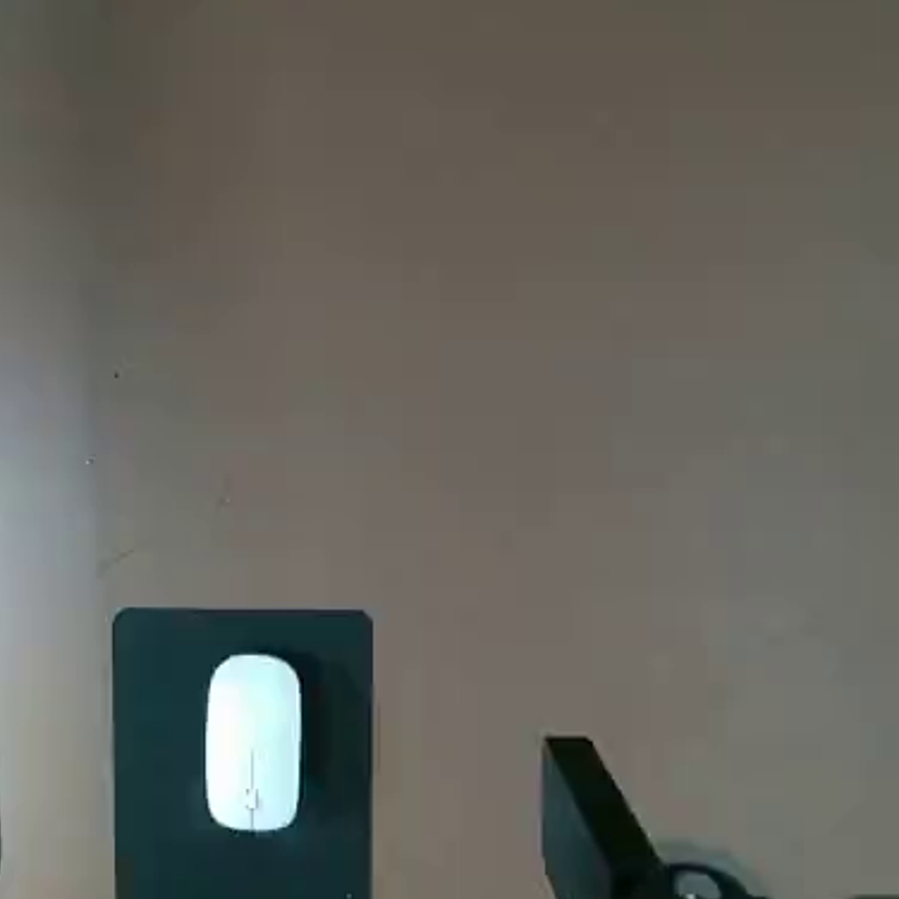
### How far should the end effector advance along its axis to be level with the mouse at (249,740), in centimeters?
38.8 centimeters

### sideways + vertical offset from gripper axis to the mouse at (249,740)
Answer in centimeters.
left by 4.1 centimeters / down by 18.6 centimeters

